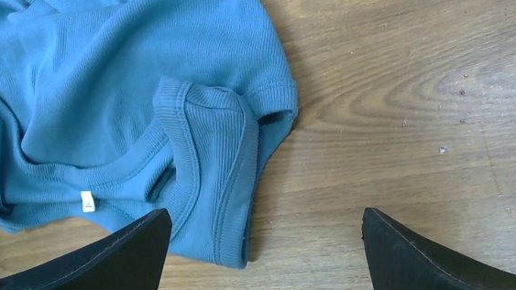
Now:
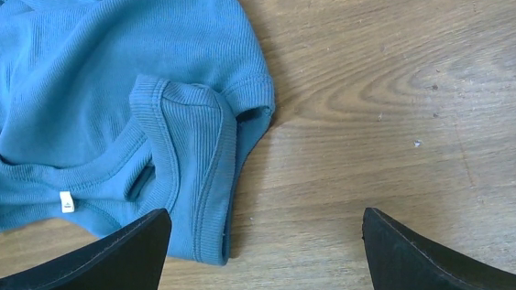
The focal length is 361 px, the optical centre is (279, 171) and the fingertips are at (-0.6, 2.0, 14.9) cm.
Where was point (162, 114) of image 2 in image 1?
[185, 117]
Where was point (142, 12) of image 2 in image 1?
[166, 14]
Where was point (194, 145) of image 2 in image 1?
[216, 148]
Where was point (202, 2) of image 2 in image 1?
[225, 4]
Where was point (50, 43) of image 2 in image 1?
[75, 45]
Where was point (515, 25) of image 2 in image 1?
out of view
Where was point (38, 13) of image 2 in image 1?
[63, 15]
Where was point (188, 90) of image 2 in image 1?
[211, 93]
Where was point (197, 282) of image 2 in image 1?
[215, 284]
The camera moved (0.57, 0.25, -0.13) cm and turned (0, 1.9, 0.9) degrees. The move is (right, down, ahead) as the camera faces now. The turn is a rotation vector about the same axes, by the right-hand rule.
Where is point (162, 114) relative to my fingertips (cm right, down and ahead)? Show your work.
Same point in image 1: (185, 117)
Lens distortion: small
With the camera's turn undone = (185, 117) rotated by (0, -1.9, -0.9) degrees = (171, 118)
Parallax in x = 171 - 162 = 9 px, too small to triangulate
Depth by eye ~ 19.2 cm
Right of the camera = (x - centre x) * depth / focal length = (162 - 279) * 19.2 / 361 = -6.2 cm
Down from the camera = (y - centre y) * depth / focal length = (114 - 171) * 19.2 / 361 = -3.0 cm
Offset = (right, down, depth) - fingertips = (-6.2, -3.0, 19.2) - (-0.6, 2.0, 14.9) = (-5.6, -5.0, 4.3) cm
Between the fingers? no
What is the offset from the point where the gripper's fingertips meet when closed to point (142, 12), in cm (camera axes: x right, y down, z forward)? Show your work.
Same point in image 1: (166, 14)
Lens distortion: small
With the camera's turn undone = (166, 14) rotated by (0, -1.9, -0.9) degrees = (150, 14)
Parallax in x = 150 - 142 = 8 px, too small to triangulate
Depth by eye ~ 22.7 cm
Right of the camera = (x - centre x) * depth / focal length = (142 - 279) * 22.7 / 361 = -8.6 cm
Down from the camera = (y - centre y) * depth / focal length = (12 - 171) * 22.7 / 361 = -10.0 cm
Offset = (right, down, depth) - fingertips = (-8.6, -10.0, 22.7) - (-0.6, 2.0, 14.9) = (-8.0, -12.0, 7.8) cm
Between the fingers? no
